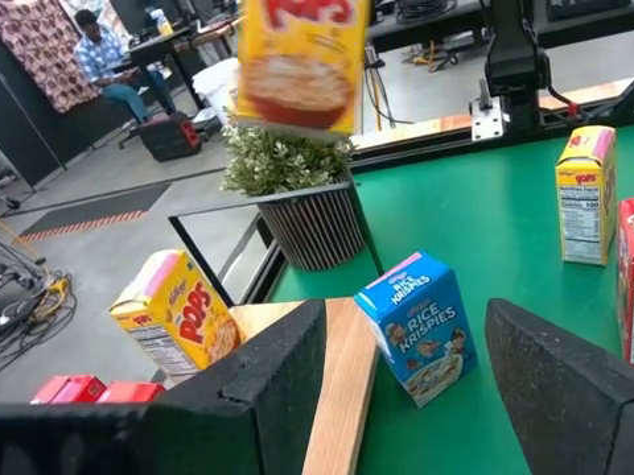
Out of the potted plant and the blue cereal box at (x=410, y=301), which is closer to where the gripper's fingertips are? the blue cereal box
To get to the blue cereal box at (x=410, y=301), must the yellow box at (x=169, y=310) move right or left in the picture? right
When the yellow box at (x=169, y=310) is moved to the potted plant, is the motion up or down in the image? up
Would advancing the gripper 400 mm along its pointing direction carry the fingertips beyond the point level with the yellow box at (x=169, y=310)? yes
